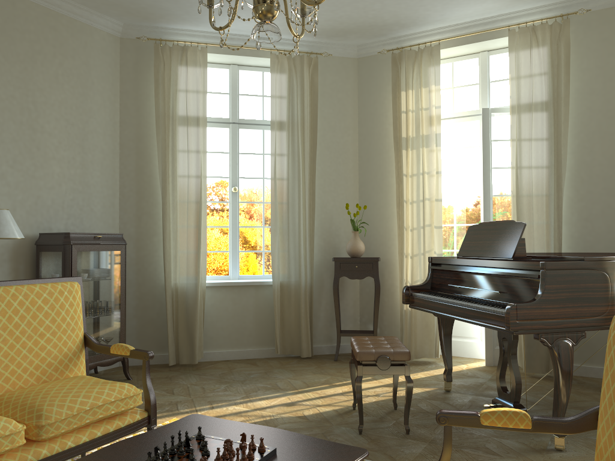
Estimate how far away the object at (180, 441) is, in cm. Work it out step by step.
Endpoints: (178, 430), (176, 451)
Real size ≈ 8.0 cm
Size in pixels = √((178 − 176)² + (451 − 430)²) = 21 px
Focal length ≈ 530 px
Distance from the camera = focal length × real size / size in pixels = 530 × 8.0 / 21 = 201.9 cm
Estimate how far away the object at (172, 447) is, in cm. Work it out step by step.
Endpoints: (172, 435), (172, 455)
Real size ≈ 7.4 cm
Size in pixels = 455 − 435 = 20 px
Distance from the camera = focal length × real size / size in pixels = 530 × 7.4 / 20 = 196.1 cm
